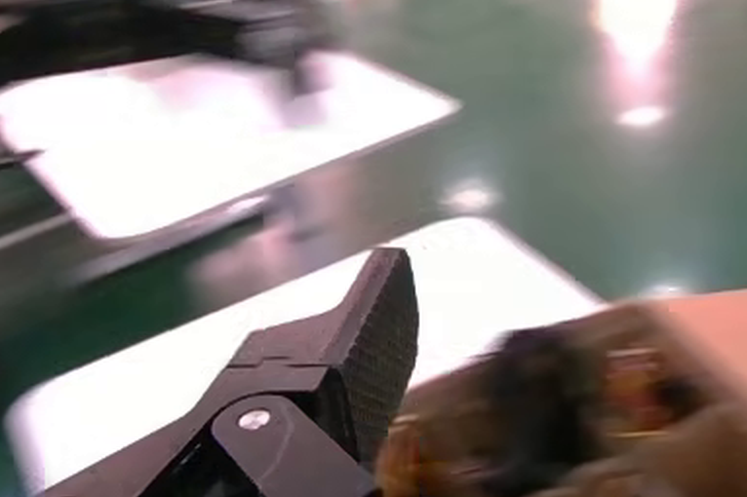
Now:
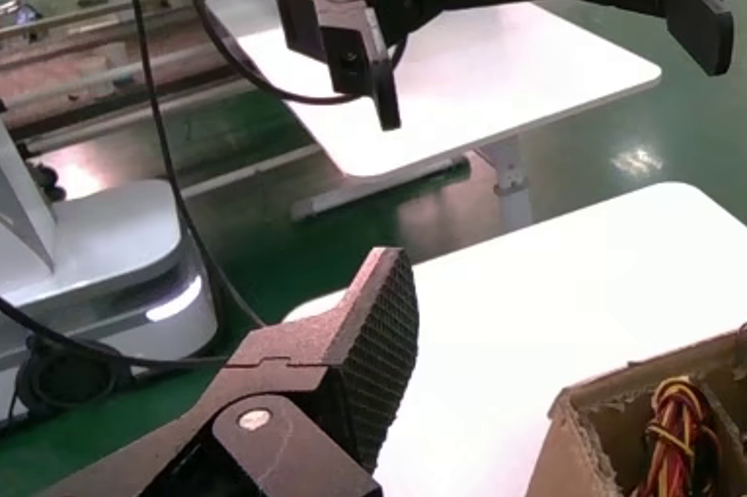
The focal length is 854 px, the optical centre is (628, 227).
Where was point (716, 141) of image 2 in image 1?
[535, 171]
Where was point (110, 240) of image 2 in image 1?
out of view
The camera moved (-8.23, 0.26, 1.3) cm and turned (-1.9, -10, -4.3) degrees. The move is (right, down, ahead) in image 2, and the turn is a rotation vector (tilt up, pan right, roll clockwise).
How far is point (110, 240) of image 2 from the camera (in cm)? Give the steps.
In image 1: out of view, so can't triangulate
Depth by eye ≈ 179.4 cm
